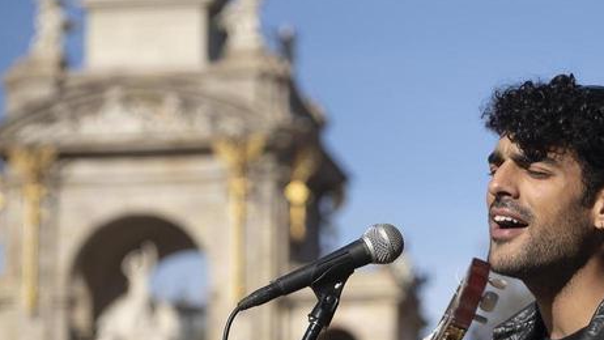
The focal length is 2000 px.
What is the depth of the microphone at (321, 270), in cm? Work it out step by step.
Edges: (237, 304), (405, 245)
True size parallel to the image plane ~ 38.3 cm
Apparent size = sqrt((405 - 237)**2 + (304 - 245)**2) = 178 px
Distance from the camera = focal length * true size / apparent size = 2000 * 38.3 / 178 = 430.3 cm
